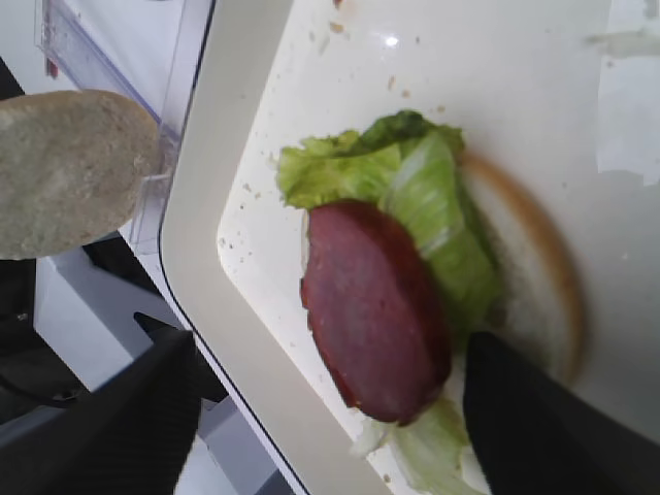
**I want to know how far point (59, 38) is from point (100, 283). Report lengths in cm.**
16.7 cm

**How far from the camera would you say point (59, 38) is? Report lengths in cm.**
30.3 cm

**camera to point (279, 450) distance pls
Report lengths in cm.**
19.8 cm

